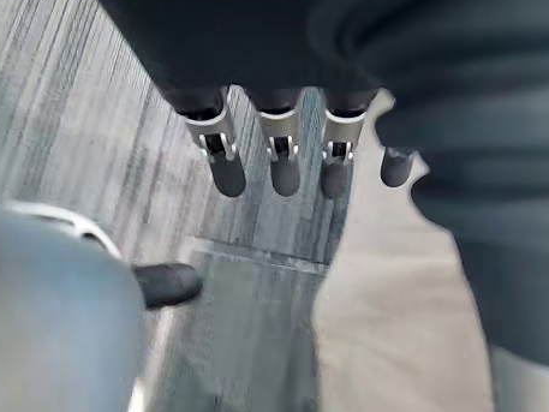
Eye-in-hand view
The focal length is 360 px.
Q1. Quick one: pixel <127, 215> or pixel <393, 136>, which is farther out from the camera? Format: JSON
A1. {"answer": "pixel <127, 215>"}

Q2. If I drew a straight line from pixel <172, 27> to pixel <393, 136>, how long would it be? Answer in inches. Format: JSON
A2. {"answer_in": 1.9}

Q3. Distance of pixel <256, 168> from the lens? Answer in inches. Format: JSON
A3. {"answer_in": 24.0}

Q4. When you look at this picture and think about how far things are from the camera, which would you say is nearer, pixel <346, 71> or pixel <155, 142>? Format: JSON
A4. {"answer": "pixel <346, 71>"}

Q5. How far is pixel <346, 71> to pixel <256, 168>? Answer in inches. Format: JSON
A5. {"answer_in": 20.9}

